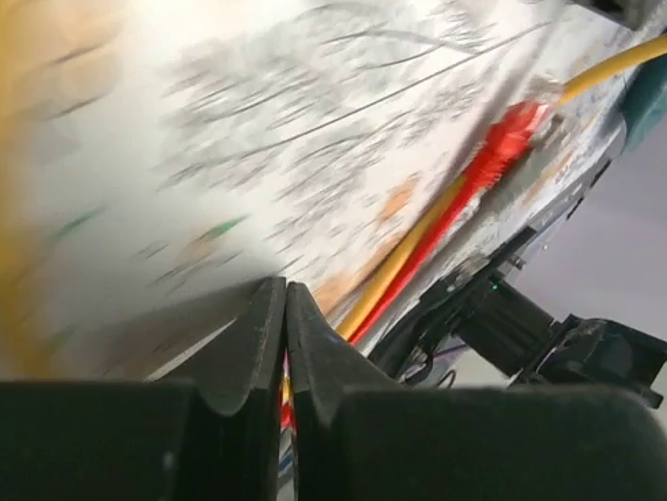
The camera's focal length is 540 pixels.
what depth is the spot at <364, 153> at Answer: roughly 14.1 cm
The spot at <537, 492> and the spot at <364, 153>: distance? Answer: roughly 11.7 cm
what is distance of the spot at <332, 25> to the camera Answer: roughly 9.6 cm
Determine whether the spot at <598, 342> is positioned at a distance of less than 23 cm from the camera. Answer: no
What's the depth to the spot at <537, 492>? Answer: roughly 3.1 cm
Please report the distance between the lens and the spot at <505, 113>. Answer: roughly 21.2 cm
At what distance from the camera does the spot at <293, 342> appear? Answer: roughly 9.9 cm
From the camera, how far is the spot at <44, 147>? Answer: roughly 6.7 cm
